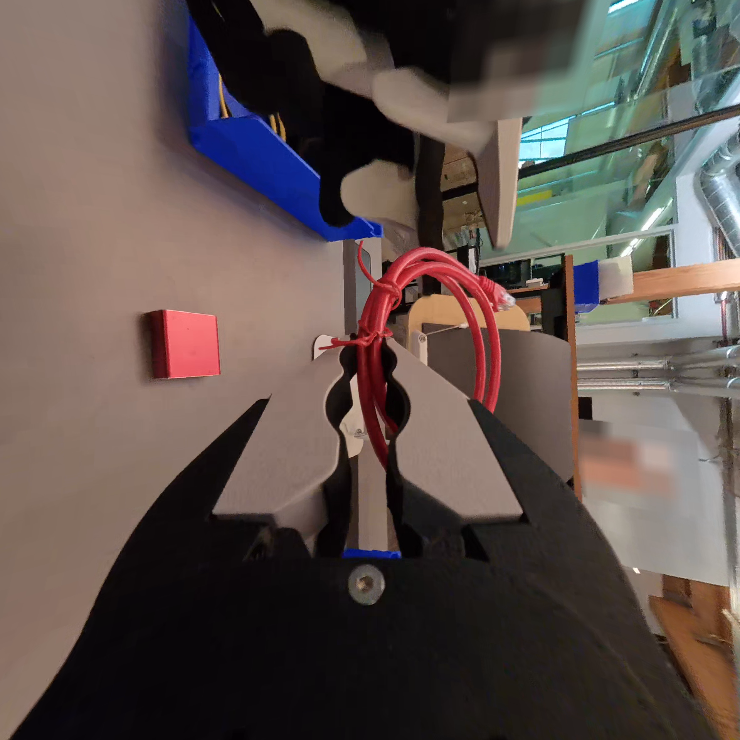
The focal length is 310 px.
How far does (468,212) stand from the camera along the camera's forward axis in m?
3.907

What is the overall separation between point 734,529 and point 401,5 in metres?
5.240

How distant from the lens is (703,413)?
3478 millimetres

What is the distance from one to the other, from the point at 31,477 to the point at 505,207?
0.339m

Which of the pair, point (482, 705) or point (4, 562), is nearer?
point (482, 705)

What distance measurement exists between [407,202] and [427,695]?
19.7 centimetres

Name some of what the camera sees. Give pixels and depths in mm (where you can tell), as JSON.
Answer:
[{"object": "switch", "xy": [184, 344], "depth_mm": 299}, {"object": "cord", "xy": [370, 384]}]

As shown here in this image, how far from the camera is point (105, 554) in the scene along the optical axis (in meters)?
0.256

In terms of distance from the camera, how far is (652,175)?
3.845 metres

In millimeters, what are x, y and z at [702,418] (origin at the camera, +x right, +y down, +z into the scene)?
(3734, 547, 3483)

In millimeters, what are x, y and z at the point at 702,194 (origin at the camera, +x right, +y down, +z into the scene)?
(3250, -1718, 3039)

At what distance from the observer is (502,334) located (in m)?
0.531

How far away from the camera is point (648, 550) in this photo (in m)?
3.657

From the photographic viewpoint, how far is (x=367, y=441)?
681 millimetres

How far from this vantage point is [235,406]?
1.234ft

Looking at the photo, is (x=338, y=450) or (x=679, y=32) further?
(x=679, y=32)

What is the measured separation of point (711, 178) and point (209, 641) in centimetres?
429.9
